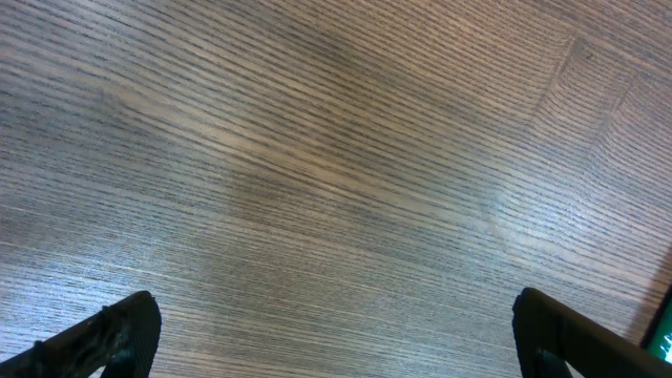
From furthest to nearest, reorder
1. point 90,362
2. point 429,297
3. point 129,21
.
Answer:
point 429,297
point 129,21
point 90,362

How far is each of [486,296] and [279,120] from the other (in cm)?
13.3

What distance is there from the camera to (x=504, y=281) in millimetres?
171

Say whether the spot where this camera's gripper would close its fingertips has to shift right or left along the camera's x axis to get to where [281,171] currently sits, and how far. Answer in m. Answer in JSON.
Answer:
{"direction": "left", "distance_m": 0.022}

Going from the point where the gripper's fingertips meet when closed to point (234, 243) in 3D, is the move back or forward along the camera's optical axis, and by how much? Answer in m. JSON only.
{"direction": "forward", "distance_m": 0.047}

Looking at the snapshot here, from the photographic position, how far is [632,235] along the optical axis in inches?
7.01

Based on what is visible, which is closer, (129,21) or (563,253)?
(129,21)

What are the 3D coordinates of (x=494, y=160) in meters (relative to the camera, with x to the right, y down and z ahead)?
(0.071, -0.013, 0.154)

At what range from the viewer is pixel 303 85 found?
0.132m

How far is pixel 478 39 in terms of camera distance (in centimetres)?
14.0

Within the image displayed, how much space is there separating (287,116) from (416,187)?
0.063m

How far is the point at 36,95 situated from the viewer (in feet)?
0.386

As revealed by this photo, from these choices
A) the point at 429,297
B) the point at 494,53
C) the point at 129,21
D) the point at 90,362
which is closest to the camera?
the point at 90,362

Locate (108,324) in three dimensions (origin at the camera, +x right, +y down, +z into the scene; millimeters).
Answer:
(-51, 30, 75)

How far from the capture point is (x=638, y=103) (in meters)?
0.160

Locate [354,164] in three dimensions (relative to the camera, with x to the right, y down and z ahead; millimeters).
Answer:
(7, -11, 143)

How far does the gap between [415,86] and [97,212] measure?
0.443 ft

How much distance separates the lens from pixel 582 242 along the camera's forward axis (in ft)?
0.569

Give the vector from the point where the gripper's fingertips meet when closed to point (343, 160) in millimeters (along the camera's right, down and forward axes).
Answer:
(4, -46, 47)

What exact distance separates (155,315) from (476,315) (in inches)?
5.82

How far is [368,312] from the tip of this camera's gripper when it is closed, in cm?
7.2

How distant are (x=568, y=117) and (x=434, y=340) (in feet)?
0.411

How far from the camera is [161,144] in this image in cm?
12.8

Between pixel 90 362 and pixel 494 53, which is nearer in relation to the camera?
pixel 90 362

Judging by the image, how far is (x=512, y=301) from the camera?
85 millimetres

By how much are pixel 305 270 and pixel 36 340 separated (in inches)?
4.45

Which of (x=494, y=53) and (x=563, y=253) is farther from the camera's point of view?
(x=563, y=253)
